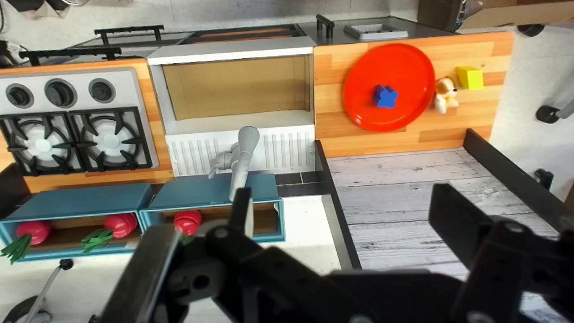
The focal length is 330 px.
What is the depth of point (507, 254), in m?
0.10
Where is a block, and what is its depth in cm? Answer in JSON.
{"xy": [469, 77], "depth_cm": 65.6}
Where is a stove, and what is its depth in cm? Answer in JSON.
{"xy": [76, 89], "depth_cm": 66.3}
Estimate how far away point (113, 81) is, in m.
0.66
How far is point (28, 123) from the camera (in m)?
0.69
